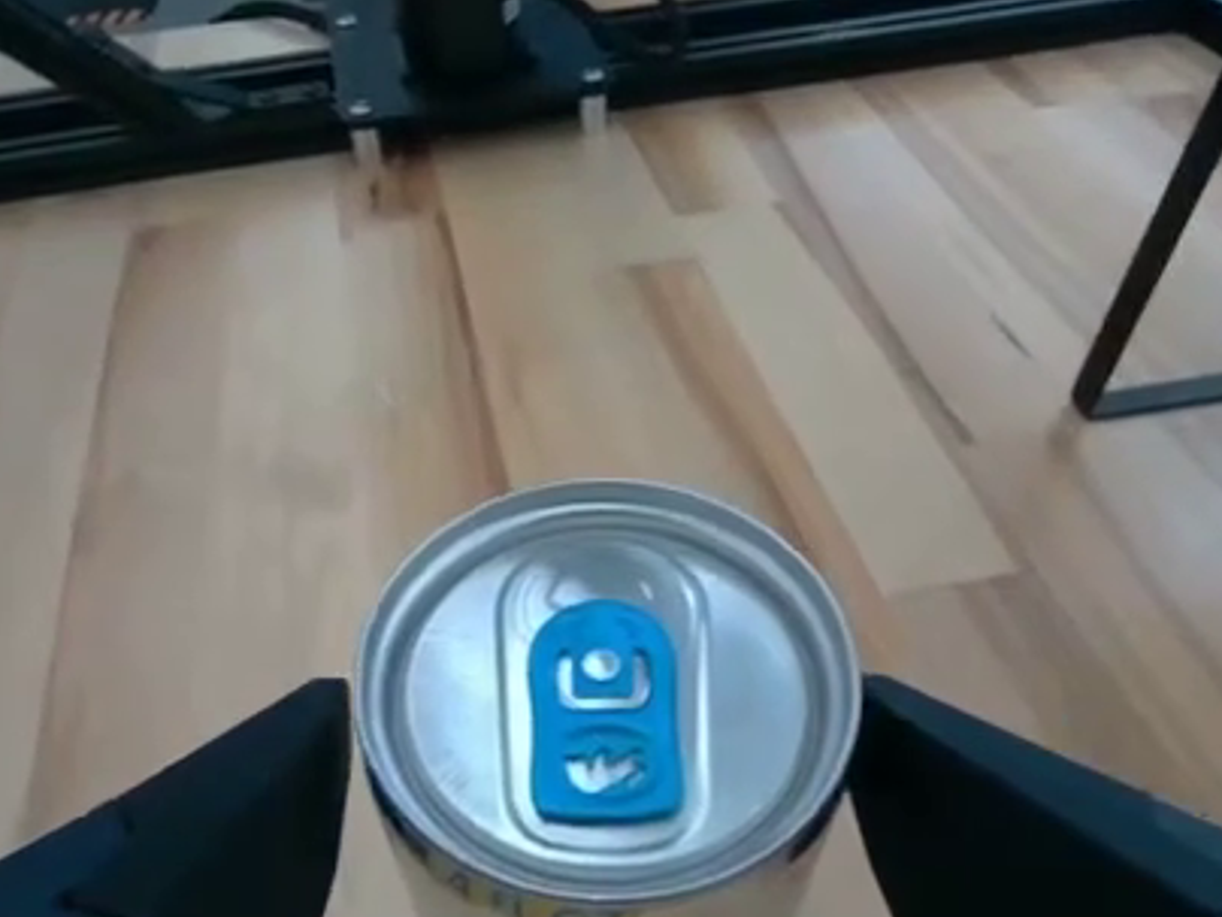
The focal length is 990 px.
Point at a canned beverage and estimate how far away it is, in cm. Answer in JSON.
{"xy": [606, 676], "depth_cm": 9.9}
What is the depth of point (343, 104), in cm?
44.4
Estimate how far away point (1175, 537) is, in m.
0.280
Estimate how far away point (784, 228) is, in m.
0.397
